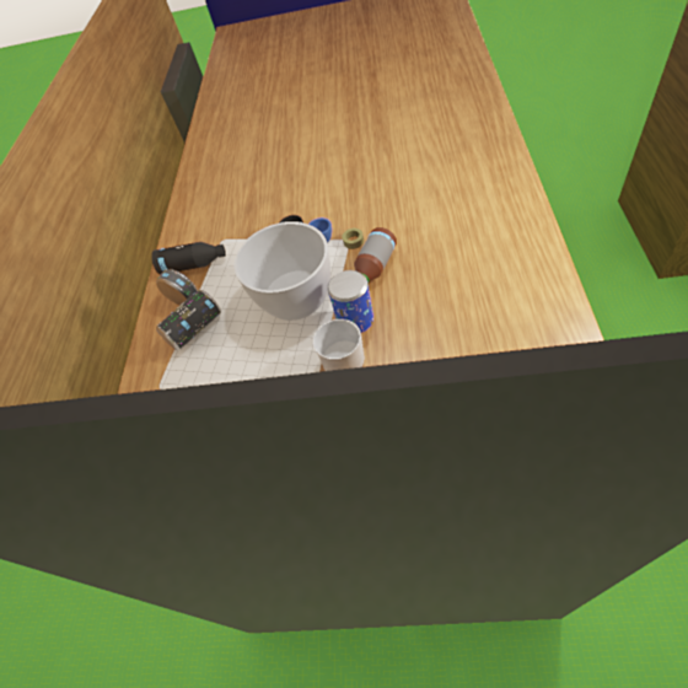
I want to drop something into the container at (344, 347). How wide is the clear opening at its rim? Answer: 8.3cm
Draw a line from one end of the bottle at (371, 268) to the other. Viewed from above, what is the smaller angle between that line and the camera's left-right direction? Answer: 66 degrees
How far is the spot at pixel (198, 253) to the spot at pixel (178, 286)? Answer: 11.8cm
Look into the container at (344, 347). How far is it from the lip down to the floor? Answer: 6.4cm
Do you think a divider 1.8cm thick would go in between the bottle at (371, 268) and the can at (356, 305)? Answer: Yes
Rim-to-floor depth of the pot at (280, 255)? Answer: 11.4cm
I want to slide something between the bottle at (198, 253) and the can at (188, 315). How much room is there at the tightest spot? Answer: 10.1cm
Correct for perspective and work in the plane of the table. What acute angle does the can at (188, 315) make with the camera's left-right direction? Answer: 49 degrees
